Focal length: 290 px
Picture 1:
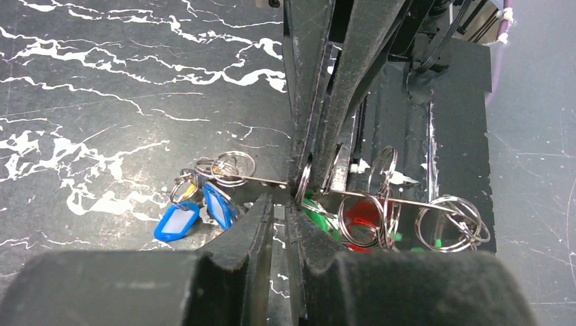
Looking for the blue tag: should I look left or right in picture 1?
Left.
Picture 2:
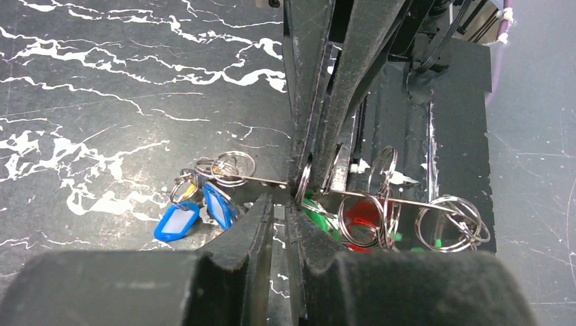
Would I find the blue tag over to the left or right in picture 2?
Left.
